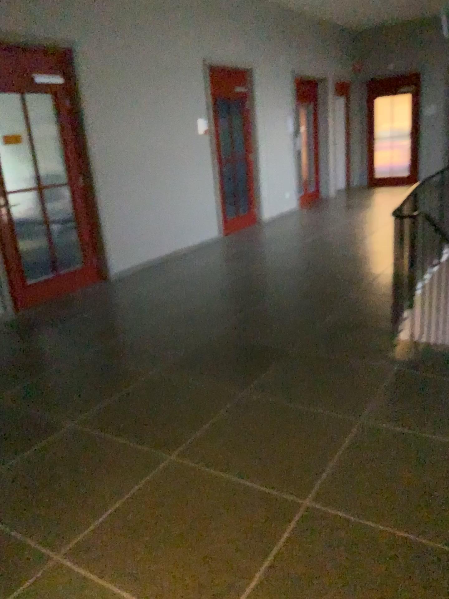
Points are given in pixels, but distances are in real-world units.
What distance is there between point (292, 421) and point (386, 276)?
9.18 feet

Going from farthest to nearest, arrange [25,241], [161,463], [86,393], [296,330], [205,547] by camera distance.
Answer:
1. [25,241]
2. [296,330]
3. [86,393]
4. [161,463]
5. [205,547]

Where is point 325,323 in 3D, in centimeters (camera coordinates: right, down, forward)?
(78, 23, 389)

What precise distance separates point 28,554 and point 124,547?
1.18 ft

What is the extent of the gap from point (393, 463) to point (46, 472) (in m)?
1.57

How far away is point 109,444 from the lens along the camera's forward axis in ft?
8.25

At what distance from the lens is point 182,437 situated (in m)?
2.52

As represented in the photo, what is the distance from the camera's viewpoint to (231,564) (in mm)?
1743

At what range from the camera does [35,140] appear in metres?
4.91

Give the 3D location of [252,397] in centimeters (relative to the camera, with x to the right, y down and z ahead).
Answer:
(16, 59, 285)

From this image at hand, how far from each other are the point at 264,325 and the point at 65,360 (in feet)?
4.92

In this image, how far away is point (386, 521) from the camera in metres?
1.87

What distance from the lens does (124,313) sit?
4480mm

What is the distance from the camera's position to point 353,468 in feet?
7.18

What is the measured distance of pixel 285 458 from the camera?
229cm

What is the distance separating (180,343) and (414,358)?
1610mm

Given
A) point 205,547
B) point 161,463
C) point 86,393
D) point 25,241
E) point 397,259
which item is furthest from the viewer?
point 25,241

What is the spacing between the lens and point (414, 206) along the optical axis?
355 centimetres

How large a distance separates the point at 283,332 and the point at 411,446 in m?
1.59

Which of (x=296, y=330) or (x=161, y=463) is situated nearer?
(x=161, y=463)

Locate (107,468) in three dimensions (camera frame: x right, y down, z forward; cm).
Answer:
(-54, 81, 233)

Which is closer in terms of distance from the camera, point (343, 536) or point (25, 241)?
point (343, 536)

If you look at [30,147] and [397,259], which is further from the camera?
[30,147]
